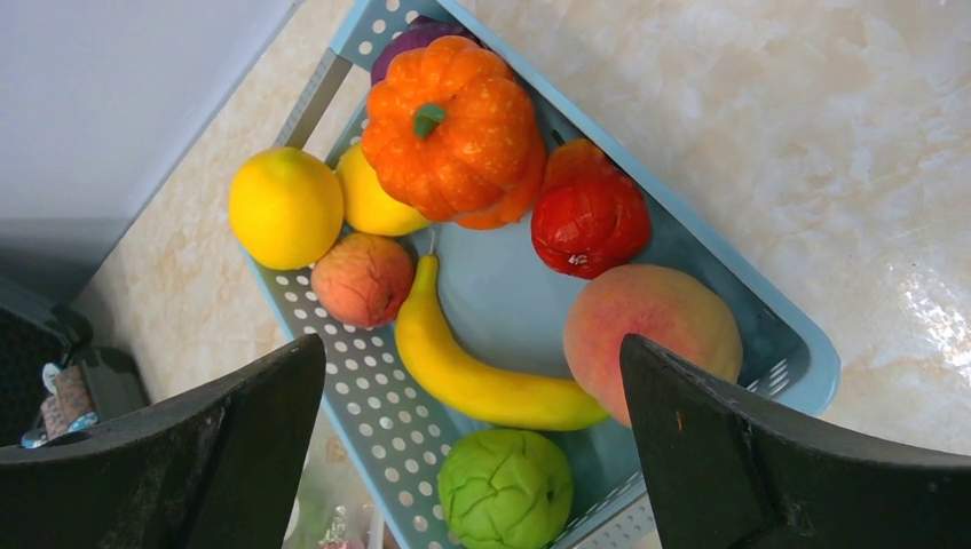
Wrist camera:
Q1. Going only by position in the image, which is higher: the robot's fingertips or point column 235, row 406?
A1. The robot's fingertips.

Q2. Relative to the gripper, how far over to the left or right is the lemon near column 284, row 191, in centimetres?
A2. Left 10.9 centimetres.

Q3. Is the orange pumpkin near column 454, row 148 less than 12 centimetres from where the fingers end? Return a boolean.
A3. True

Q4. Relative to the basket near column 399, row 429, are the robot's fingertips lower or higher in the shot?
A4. Higher.

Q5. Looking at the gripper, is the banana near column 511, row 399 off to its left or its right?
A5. Right.

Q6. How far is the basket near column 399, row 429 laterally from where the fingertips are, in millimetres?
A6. Left 48 millimetres.

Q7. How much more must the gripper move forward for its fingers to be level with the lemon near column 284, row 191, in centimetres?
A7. 13.5 centimetres.

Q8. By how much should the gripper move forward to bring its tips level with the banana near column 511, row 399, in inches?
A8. 1.7 inches.

